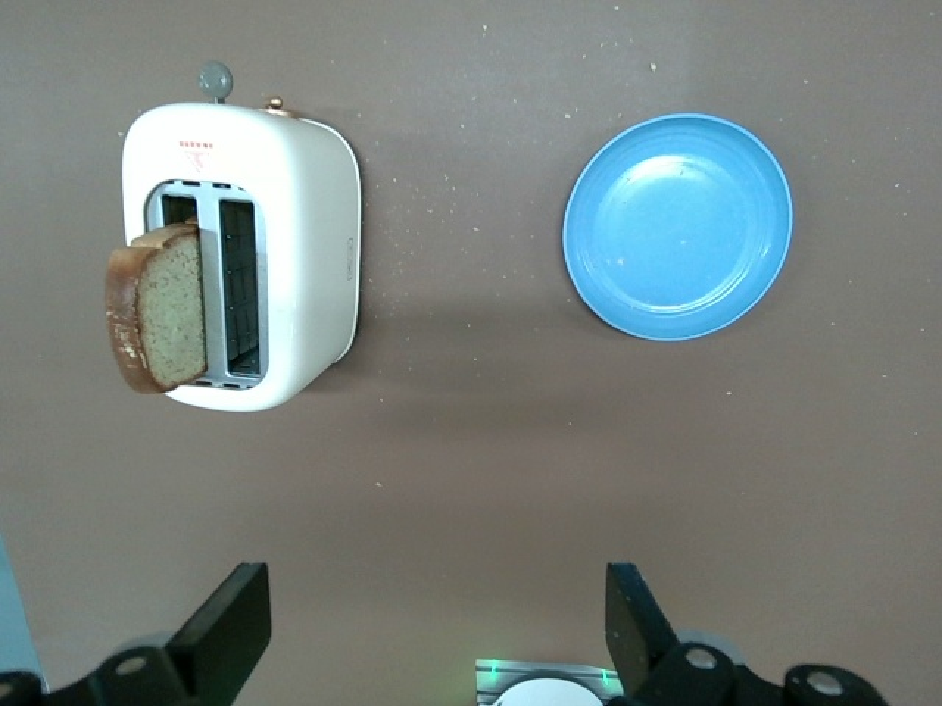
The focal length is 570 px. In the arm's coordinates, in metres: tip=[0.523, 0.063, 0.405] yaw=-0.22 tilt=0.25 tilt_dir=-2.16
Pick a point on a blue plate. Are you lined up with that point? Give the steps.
Blue plate: pixel (679, 212)
Where the gripper would land: (504, 287)
Offset right in the picture ≈ 0.158 m
Offset up in the picture ≈ 0.070 m
Picture right, in the arm's axes = (cos(yaw), sin(yaw)) = (cos(-0.22), sin(-0.22)) = (0.976, -0.218)
Picture up, in the arm's axes = (-sin(yaw), cos(yaw)) = (0.218, 0.976)
Move = offset right × picture right + offset up × picture up = 0.158 × (0.976, -0.218) + 0.070 × (0.218, 0.976) = (0.169, 0.034) m
New position = tip + move = (0.523, 0.063) + (0.169, 0.034) = (0.692, 0.097) m
Distance to move = √(0.169² + 0.034²) = 0.172 m
Lined up (within 0.02 m)? 0.172 ≥ 0.02, so no
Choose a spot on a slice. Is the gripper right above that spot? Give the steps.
Slice: pixel (155, 275)
Where the gripper would land: (504, 287)
Offset right in the picture ≈ -0.208 m
Offset up in the picture ≈ 0.052 m
Picture right, in the arm's axes = (cos(yaw), sin(yaw)) = (cos(-0.22), sin(-0.22)) = (0.976, -0.218)
Picture up, in the arm's axes = (-sin(yaw), cos(yaw)) = (0.218, 0.976)
Move = offset right × picture right + offset up × picture up = -0.208 × (0.976, -0.218) + 0.052 × (0.218, 0.976) = (-0.192, 0.096) m
New position = tip + move = (0.523, 0.063) + (-0.192, 0.096) = (0.331, 0.159) m
Distance to move = √((-0.192)² + 0.096²) = 0.215 m
Lined up (within 0.02 m)? 0.215 ≥ 0.02, so no
